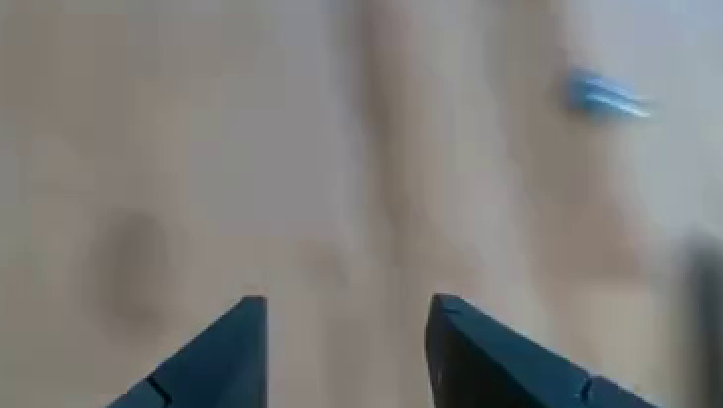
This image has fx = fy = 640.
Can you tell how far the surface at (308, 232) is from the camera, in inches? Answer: Roughly 6.8 in.
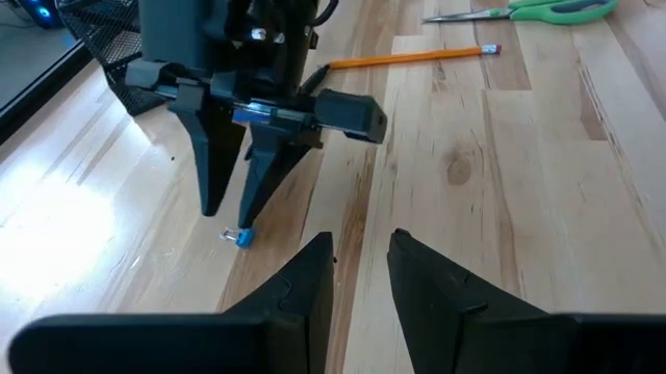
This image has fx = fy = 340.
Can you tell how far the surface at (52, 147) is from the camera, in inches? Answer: Roughly 13.4 in.
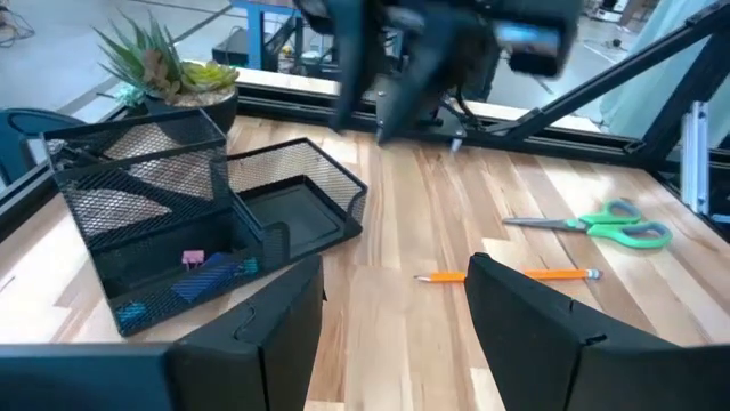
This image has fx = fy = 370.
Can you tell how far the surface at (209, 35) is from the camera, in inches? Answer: Roughly 127.8 in.
